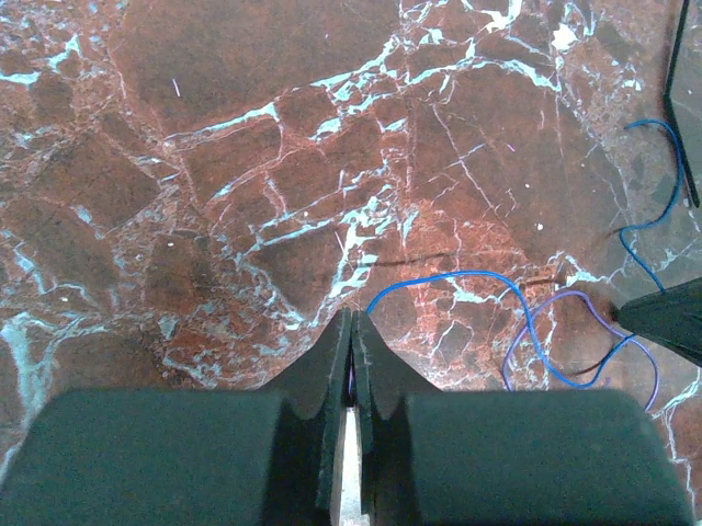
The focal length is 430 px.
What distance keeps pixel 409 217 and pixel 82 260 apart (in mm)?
141

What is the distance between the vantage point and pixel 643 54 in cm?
29.1

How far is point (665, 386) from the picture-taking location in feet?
0.915

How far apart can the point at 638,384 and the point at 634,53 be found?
22.0cm

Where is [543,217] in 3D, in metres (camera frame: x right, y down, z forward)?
(0.110, -0.027, 0.247)

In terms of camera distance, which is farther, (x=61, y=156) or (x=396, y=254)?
(x=396, y=254)

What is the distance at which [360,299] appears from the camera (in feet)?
0.657

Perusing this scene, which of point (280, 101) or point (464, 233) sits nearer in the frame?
point (280, 101)

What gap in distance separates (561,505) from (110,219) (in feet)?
0.572

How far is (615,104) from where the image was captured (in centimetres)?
27.7

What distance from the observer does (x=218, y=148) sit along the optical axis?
0.590 ft

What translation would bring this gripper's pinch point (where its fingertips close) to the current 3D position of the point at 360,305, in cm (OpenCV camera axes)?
(1.0, 0.1, 5.0)

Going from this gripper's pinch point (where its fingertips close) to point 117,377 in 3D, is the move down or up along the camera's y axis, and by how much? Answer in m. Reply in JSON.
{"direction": "down", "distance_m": 0.025}

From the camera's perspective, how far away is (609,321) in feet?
0.862

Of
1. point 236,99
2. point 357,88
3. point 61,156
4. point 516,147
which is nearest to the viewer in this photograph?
point 61,156

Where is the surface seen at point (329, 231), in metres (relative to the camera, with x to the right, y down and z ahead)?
(-0.010, -0.015, 0.196)

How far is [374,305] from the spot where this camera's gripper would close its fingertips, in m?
0.056

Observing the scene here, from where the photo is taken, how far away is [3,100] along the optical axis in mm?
152

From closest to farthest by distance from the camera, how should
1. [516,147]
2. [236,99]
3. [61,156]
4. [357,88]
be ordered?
[61,156]
[236,99]
[357,88]
[516,147]

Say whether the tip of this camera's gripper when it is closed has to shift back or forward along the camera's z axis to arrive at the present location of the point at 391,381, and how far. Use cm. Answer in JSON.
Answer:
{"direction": "back", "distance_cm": 6.4}

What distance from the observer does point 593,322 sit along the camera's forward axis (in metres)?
0.258

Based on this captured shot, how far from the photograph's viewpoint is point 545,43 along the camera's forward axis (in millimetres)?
257

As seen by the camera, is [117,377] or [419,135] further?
[419,135]

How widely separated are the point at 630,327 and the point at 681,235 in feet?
0.307

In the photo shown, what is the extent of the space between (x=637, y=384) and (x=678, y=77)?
22.0 cm

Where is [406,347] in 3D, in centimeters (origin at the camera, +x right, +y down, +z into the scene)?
(2.6, 4.0, 20.8)

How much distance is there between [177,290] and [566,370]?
0.704 ft
